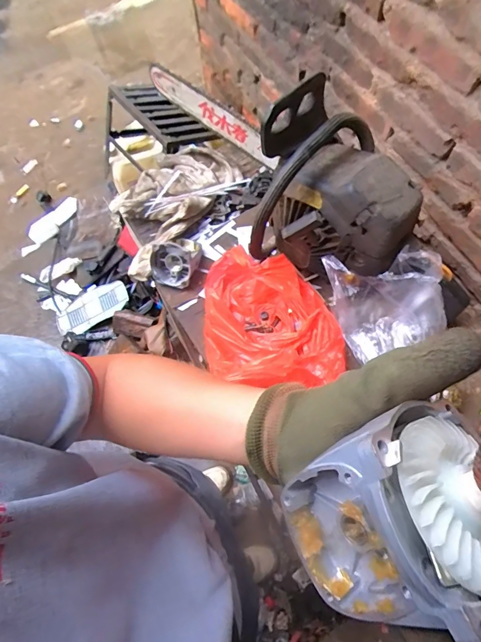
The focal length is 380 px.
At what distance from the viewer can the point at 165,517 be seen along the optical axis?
0.391 meters

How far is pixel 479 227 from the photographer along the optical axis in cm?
77.6

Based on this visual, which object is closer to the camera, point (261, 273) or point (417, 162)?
point (261, 273)

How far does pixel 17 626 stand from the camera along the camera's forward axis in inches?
8.43

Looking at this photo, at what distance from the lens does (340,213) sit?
2.046 feet

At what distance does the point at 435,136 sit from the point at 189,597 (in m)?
0.877

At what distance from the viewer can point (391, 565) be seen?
17.9 cm

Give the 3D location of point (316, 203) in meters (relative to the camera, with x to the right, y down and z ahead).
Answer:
(0.126, -0.194, 0.630)

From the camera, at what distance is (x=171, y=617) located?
13.01 inches

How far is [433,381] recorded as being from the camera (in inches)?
6.84

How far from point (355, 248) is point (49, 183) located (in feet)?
7.841

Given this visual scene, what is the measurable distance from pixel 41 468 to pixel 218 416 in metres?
0.135

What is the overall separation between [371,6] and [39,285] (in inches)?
67.23

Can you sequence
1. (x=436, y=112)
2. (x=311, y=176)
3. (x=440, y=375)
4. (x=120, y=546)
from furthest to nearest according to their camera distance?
(x=436, y=112) → (x=311, y=176) → (x=120, y=546) → (x=440, y=375)

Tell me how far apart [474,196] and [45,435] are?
846mm

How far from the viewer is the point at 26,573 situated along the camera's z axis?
232 mm

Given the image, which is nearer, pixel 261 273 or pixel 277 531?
pixel 261 273

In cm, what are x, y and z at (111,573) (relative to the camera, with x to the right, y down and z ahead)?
(-10.0, 19.6, 29.5)

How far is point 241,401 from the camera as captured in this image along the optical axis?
28.6cm

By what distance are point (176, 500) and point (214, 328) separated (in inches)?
12.79

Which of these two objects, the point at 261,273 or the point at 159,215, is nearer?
the point at 261,273

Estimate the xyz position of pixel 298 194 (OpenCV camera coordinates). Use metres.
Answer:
(0.102, -0.222, 0.667)

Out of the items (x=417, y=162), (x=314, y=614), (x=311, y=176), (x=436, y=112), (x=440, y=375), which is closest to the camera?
(x=440, y=375)
